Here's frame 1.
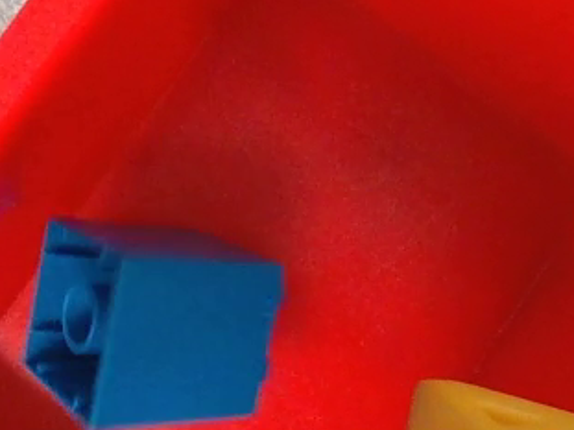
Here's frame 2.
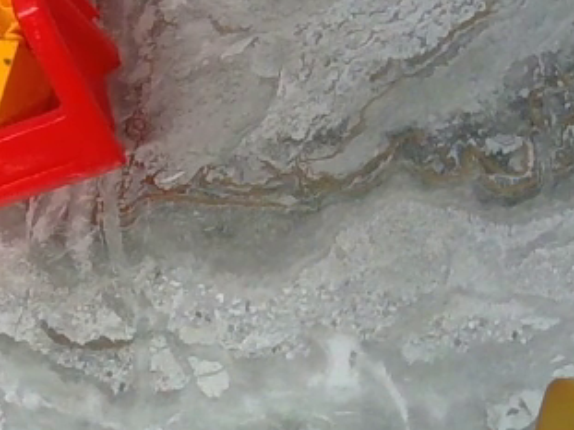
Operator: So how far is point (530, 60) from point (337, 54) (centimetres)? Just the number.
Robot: 6.7
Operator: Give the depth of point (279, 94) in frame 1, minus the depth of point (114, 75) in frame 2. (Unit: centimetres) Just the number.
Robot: -12.4
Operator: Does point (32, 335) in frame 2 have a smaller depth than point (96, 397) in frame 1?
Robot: No
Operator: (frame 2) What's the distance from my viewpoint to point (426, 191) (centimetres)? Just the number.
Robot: 25.7
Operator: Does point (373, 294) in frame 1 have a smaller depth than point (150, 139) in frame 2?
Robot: Yes
